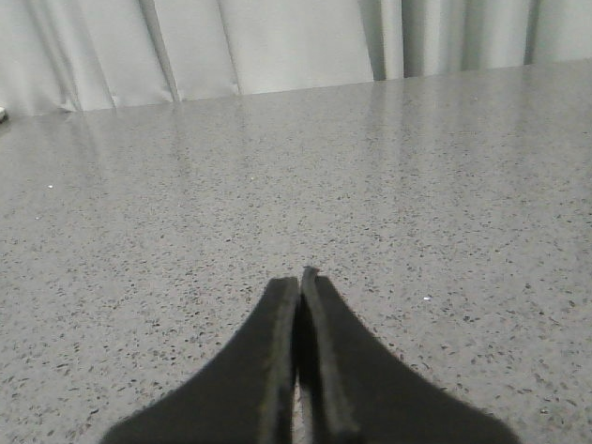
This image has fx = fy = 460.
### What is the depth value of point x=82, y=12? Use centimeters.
I'd estimate 60.3 centimeters.

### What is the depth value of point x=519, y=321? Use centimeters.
I'd estimate 21.0 centimeters.

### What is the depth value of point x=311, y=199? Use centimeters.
I'd estimate 34.1 centimeters.

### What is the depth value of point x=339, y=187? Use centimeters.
I'd estimate 35.4 centimeters.

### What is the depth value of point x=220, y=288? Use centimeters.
I'd estimate 25.5 centimeters.

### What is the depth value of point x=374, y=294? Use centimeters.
I'd estimate 23.7 centimeters.

